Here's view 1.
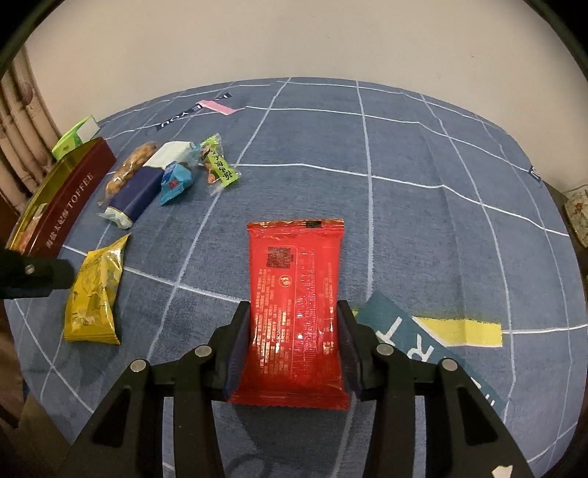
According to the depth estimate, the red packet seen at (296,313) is 4 inches from the camera.
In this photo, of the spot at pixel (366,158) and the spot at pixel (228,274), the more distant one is the spot at pixel (366,158).
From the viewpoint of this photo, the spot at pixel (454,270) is 5 inches away.
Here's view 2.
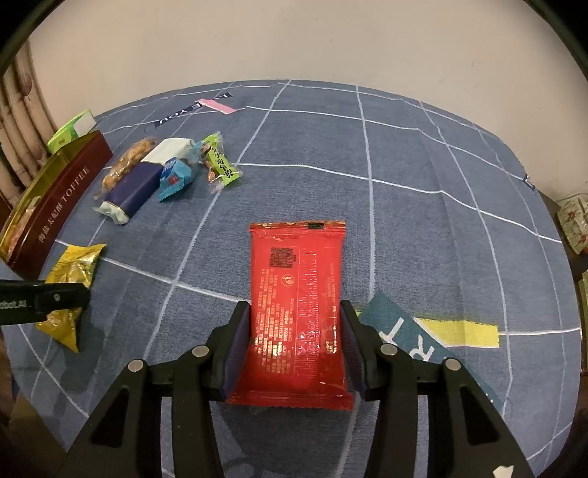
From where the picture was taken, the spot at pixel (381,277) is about 5 inches away.
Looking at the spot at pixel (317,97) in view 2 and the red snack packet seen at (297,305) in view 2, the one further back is the spot at pixel (317,97) in view 2.
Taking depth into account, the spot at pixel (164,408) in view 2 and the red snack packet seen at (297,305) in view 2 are 4 inches apart.
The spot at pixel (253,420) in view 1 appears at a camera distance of 4 inches.
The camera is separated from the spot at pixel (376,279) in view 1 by 5 inches.
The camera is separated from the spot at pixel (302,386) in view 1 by 4 inches.
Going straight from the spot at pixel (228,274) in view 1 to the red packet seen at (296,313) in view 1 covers 2 inches.
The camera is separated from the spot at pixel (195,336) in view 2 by 5 inches.
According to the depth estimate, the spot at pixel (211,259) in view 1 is 6 inches from the camera.
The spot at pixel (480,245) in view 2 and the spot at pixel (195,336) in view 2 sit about 9 inches from each other.
